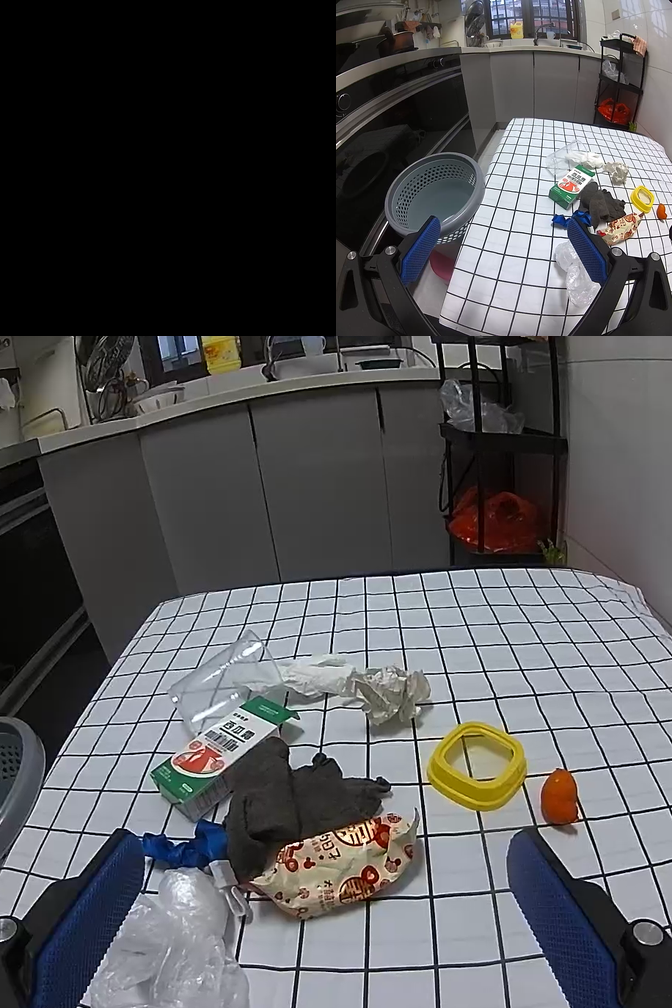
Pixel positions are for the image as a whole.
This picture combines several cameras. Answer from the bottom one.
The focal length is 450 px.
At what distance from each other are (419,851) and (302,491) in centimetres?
118.3

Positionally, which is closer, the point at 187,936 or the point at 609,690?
the point at 187,936

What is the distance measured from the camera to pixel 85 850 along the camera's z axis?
0.299 meters

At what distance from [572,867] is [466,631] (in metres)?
0.310

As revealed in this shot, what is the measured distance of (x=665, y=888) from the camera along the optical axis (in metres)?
0.212

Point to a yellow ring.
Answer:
(476, 765)

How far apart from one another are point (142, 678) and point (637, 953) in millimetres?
534

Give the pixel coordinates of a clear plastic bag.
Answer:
(162, 966)

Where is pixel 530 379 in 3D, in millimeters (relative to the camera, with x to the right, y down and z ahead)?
(474, -735, 862)

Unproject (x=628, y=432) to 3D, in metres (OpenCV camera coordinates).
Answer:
(0.483, -0.415, 0.556)

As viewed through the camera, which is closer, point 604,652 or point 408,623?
point 604,652

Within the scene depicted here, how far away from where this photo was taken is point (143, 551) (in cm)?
121.1

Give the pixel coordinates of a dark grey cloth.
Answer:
[279,798]

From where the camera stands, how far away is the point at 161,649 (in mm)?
556

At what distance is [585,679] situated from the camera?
403mm

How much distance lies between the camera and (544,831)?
273 mm

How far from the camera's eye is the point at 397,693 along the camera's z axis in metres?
0.360

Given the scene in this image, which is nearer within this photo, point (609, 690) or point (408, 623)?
point (609, 690)

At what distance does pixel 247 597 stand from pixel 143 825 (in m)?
0.397

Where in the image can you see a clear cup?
[220,684]

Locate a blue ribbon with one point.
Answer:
(177, 849)

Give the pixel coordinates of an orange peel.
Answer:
(560, 798)

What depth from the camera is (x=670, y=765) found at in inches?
11.65
